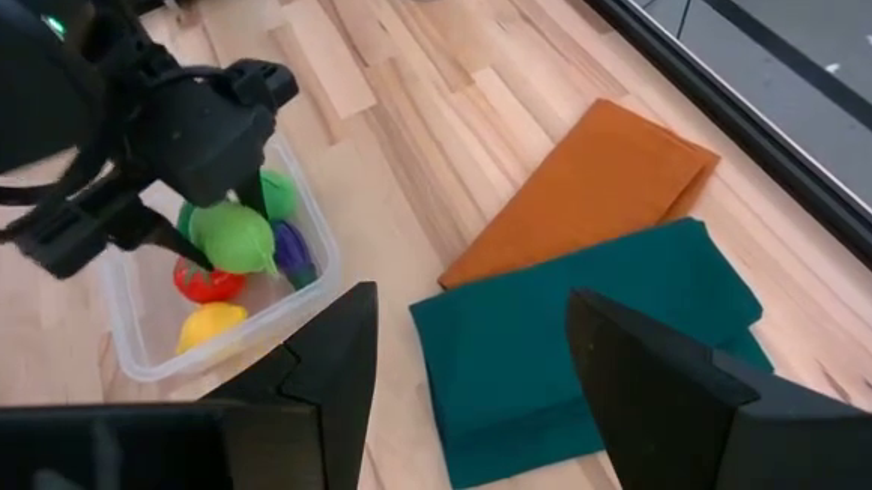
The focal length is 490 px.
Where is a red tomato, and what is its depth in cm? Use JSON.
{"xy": [206, 286], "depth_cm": 38.1}
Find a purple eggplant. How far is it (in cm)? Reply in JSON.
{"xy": [293, 257], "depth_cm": 39.5}
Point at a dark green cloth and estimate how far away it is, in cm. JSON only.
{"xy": [513, 421], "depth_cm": 33.1}
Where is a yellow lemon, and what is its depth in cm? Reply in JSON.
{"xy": [217, 317], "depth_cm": 37.0}
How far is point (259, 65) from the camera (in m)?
0.312
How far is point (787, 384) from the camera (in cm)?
6.6
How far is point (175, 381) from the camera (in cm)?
39.2
